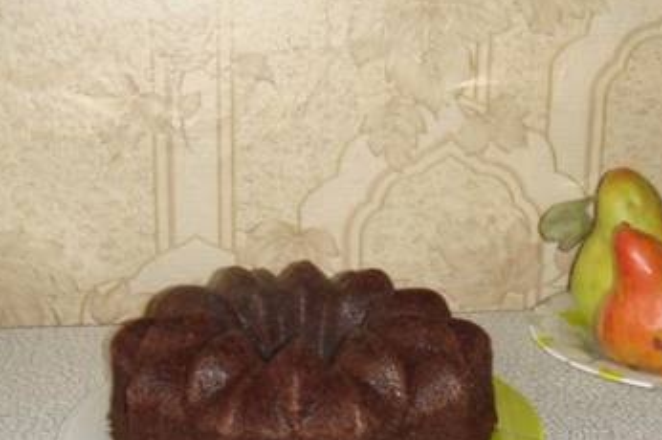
Prompt: Quick one: the pear at pixel [597, 243] nearer the lens than the chocolate bundt cake? Write 1 for yes and 0 for no.
Response: 0

Prompt: Guess how far pixel [180, 203] is from the lens.
Response: 1.32 metres.

Prompt: How far back from the lens is pixel [161, 144]?
Response: 1.31 metres.

Prompt: How far does the camera sit from pixel [548, 370]?
Response: 1.23 metres.

